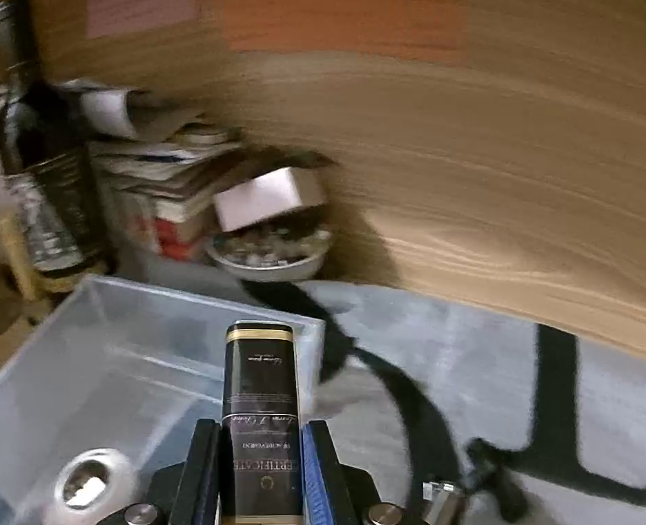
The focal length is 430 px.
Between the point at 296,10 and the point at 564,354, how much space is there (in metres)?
0.359

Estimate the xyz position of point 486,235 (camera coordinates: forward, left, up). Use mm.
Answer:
(364, -147, 28)

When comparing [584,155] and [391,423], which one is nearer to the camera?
[391,423]

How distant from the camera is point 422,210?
1.238 ft

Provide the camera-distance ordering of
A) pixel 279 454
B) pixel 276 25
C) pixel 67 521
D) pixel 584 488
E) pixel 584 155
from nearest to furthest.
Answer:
pixel 279 454 < pixel 67 521 < pixel 584 488 < pixel 584 155 < pixel 276 25

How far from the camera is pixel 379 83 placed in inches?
13.17

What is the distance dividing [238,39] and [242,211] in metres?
0.165

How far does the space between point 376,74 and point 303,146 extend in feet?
0.324

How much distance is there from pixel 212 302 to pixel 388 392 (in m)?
0.135

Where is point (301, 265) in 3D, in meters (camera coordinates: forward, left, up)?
(0.347, 0.017, -0.002)

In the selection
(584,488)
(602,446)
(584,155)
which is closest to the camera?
(584,488)

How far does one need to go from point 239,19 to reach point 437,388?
1.141 ft

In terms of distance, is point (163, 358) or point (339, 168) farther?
point (339, 168)

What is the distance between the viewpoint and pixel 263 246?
350mm

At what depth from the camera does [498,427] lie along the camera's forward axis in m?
0.259

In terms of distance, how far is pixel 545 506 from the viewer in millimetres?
208

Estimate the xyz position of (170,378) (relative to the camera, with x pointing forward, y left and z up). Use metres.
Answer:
(0.279, 0.107, -0.080)

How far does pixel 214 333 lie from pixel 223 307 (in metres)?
0.024

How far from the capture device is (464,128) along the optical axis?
327 mm

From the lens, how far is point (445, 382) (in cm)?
29.1

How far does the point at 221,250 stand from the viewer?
35.7 centimetres

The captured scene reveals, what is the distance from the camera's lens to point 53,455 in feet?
0.711

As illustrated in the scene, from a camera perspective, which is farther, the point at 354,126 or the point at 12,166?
the point at 354,126
